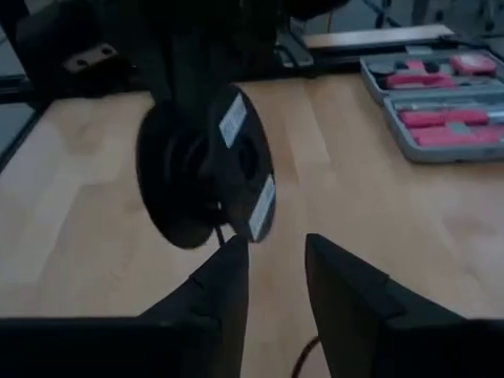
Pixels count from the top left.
Q: Is the small black spool less than 10 cm away from the gripper tips or not?
A: yep
Q: Robot, how far forward along the gripper's axis is the tool case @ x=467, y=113 from your fingertips?
A: 33.4 cm
Q: Which way should the end effector shift to line up with the tool case, left or right?
A: right
